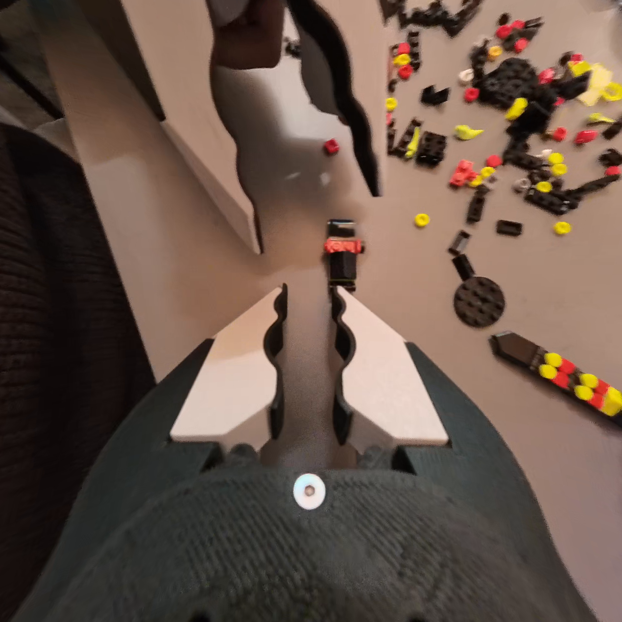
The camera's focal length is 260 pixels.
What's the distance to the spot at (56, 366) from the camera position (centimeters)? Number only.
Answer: 12.3
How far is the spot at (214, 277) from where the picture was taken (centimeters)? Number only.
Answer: 16.2
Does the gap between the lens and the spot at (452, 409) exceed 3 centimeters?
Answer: yes
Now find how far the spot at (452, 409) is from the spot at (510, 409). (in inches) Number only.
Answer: 5.1
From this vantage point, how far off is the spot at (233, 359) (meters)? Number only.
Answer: 0.085
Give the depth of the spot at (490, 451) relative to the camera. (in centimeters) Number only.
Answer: 6.0
